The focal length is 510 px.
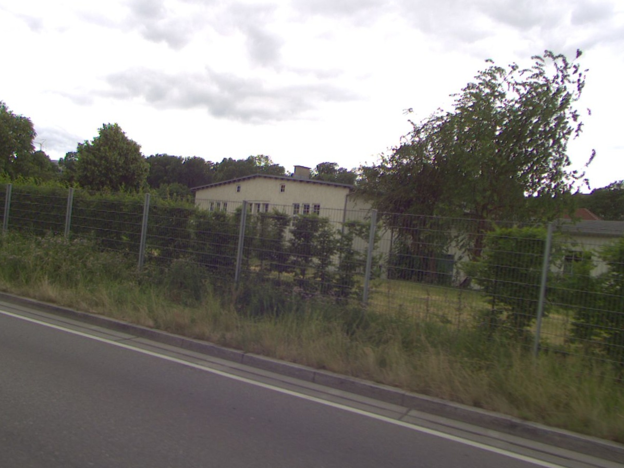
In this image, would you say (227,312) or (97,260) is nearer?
(227,312)

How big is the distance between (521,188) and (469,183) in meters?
3.66

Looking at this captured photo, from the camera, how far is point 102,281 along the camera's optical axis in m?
9.97

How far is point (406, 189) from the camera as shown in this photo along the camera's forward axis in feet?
86.4

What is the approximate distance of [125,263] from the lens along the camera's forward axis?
418 inches

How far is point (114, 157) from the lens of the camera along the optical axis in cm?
4241

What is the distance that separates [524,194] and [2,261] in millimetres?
25801

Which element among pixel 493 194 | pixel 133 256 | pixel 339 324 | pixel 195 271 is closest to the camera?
pixel 339 324

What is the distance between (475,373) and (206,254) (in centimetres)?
666

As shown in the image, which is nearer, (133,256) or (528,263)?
(528,263)

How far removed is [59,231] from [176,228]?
424cm

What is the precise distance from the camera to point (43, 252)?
1064 cm

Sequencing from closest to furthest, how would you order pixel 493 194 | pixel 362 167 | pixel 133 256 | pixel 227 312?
pixel 227 312 < pixel 133 256 < pixel 493 194 < pixel 362 167

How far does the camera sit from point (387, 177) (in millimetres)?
25825

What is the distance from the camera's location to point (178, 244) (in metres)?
11.6

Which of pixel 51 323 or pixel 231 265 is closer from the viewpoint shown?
pixel 51 323

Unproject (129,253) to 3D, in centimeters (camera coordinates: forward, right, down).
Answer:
(1247, -455, 45)

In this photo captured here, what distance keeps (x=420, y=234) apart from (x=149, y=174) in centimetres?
2940

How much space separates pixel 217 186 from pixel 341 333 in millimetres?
41932

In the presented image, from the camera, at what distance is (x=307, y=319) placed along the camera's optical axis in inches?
294

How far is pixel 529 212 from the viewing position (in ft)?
85.7

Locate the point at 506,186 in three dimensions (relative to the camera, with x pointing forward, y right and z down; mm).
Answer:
(28124, 10136, -2375)

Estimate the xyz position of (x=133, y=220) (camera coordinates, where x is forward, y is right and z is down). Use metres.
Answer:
(12.53, -4.46, -0.33)
